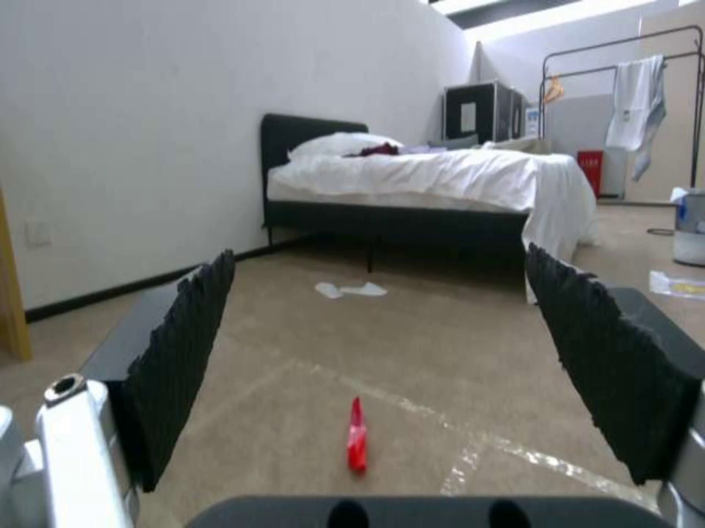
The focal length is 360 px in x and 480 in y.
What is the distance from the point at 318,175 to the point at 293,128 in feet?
2.192

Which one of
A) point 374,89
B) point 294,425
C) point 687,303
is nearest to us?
point 294,425

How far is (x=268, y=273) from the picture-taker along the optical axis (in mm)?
2388

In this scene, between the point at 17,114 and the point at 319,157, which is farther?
the point at 319,157

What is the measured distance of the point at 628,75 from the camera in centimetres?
333.0

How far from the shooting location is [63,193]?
5.991 ft

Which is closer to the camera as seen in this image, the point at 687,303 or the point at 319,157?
the point at 687,303

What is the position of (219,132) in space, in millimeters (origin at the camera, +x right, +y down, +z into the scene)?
(-926, -691, 2484)

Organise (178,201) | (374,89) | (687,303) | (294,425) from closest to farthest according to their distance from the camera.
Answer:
(294,425), (687,303), (178,201), (374,89)

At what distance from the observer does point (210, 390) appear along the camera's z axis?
45.60 inches

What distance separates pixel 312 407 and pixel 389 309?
2.447 ft

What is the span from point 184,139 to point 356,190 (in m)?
1.135

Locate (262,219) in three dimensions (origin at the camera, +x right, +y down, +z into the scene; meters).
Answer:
(-0.712, -0.265, 2.816)

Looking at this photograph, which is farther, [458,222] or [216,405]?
[458,222]

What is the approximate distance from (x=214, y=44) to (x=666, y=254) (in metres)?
3.161

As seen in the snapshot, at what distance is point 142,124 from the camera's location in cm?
209.8

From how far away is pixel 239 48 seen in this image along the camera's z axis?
2.556 metres

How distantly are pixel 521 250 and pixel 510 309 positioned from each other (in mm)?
245

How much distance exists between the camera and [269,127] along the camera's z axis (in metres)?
2.768

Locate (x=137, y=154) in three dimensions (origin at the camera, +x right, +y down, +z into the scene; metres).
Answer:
(-1.261, -0.485, 2.085)

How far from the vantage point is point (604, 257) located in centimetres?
233.9

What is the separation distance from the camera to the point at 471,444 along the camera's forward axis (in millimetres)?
897

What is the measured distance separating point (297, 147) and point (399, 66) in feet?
6.392
